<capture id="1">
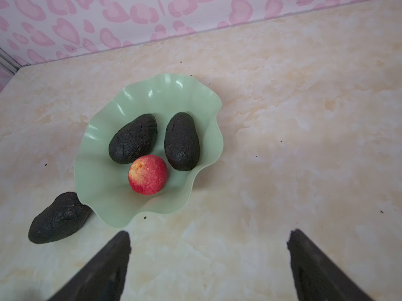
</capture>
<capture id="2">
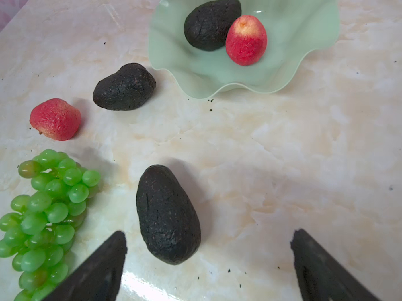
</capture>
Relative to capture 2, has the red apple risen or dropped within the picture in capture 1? dropped
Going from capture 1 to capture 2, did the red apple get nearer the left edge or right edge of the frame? right edge
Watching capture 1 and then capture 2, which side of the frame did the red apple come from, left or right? left
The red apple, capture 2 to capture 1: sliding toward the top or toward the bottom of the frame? toward the bottom
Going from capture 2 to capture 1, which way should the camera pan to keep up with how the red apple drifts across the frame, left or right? left
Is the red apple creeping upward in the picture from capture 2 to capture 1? no
